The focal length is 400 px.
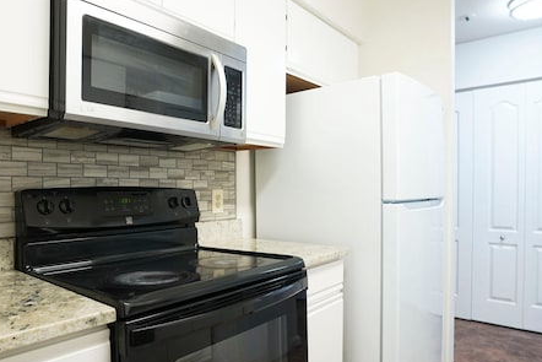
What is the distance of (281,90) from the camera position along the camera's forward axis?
1899mm

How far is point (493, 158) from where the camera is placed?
11.6 feet

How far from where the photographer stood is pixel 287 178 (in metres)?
2.09

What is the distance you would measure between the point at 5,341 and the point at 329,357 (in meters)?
1.35

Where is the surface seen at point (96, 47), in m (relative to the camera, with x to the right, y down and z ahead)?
(-0.50, -0.38, 1.10)

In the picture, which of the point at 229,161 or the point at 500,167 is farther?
the point at 500,167

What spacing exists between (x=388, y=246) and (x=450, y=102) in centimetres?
109

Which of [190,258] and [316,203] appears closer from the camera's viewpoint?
[190,258]

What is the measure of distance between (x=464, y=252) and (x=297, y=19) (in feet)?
8.92

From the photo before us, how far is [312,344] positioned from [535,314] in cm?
267

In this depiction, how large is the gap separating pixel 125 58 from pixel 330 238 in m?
1.25

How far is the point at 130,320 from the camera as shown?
87cm

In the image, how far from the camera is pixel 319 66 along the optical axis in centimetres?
222

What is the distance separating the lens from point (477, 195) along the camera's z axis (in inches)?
142

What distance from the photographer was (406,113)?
1830 mm

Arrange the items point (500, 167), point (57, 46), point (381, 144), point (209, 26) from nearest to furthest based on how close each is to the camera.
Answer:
1. point (57, 46)
2. point (209, 26)
3. point (381, 144)
4. point (500, 167)

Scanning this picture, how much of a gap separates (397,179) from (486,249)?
2.31 meters

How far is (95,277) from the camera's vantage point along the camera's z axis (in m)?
1.15

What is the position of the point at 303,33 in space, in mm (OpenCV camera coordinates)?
(166, -771, 2087)

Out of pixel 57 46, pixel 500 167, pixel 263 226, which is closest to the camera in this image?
pixel 57 46

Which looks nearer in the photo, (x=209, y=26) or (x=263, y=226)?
(x=209, y=26)

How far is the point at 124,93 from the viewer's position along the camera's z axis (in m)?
1.17

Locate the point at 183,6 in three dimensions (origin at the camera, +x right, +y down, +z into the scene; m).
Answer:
(-0.32, -0.63, 1.42)
